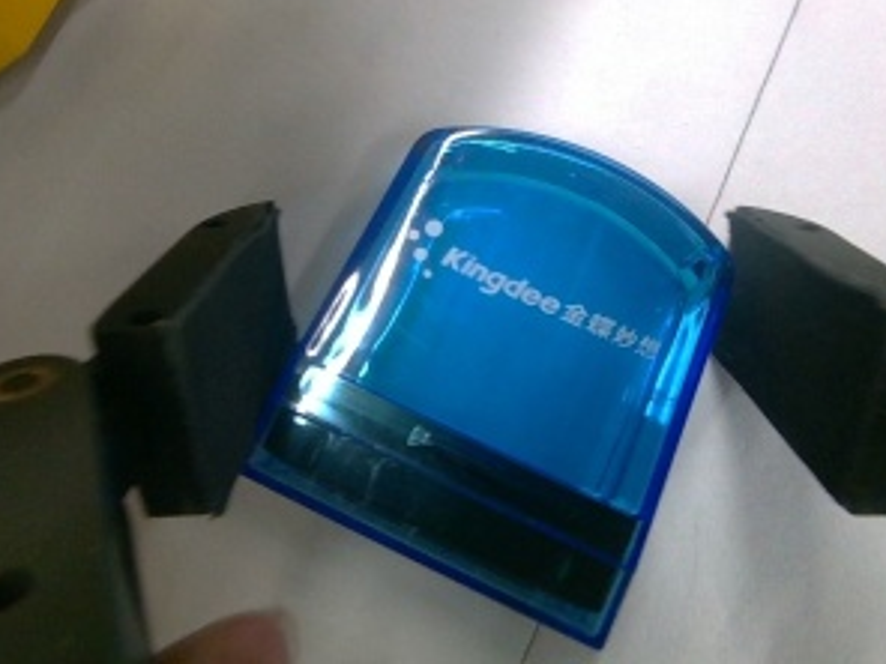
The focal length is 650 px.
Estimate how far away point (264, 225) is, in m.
0.09
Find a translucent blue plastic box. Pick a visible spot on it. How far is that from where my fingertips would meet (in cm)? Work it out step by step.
Where the fingertips would meet: at (488, 277), depth ~ 10.8 cm
Translucent blue plastic box: at (477, 417), depth ~ 8.2 cm
Ahead = object depth - fingertip depth = 8.2 - 10.8 = -2.6 cm
Right of the fingertips ~ -0.3 cm
Down from the fingertips ~ 1.9 cm
Total distance = sqrt(ahead**2 + right**2 + down**2) = sqrt((-2.6)**2 + (-0.3)**2 + 1.9**2) = 3.2 cm
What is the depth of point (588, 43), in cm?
11.4
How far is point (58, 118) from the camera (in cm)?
11.3
